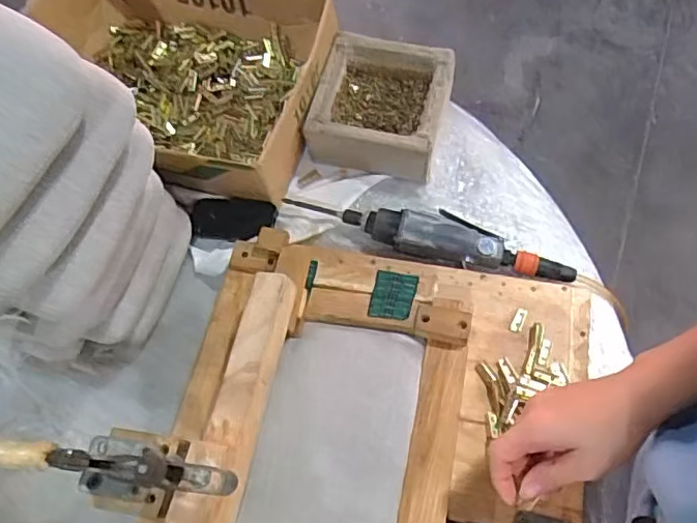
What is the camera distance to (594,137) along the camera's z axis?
65.12 inches

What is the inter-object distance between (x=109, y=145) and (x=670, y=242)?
1.52 meters

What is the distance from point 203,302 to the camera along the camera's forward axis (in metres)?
0.76

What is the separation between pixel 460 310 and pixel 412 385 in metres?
0.10

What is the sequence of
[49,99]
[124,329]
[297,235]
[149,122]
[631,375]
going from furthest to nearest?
[149,122]
[297,235]
[124,329]
[631,375]
[49,99]

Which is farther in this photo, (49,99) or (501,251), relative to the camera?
(501,251)

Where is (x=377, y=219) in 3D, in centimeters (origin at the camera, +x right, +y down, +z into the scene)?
(3.7, -5.2, 71.8)

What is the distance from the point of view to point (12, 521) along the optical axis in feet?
2.17

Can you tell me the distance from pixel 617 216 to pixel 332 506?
4.288 ft

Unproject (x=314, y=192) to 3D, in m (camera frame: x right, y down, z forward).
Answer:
(-0.043, -0.093, 0.784)

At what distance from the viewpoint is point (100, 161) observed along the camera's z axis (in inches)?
18.61

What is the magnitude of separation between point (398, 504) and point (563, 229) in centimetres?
39.7

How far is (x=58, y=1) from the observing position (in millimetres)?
880

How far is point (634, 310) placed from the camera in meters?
1.44

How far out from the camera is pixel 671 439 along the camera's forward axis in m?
0.44

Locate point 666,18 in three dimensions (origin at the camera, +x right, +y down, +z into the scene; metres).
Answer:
(0.990, -0.757, 1.739)

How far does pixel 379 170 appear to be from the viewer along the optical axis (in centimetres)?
77.2

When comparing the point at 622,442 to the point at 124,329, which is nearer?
the point at 622,442

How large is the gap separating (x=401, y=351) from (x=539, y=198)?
0.972 ft

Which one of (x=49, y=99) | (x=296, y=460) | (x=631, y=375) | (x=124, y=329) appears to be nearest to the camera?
(x=49, y=99)

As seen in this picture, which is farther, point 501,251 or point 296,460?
point 501,251

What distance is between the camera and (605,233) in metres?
1.53

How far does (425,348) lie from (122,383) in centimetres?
36.1
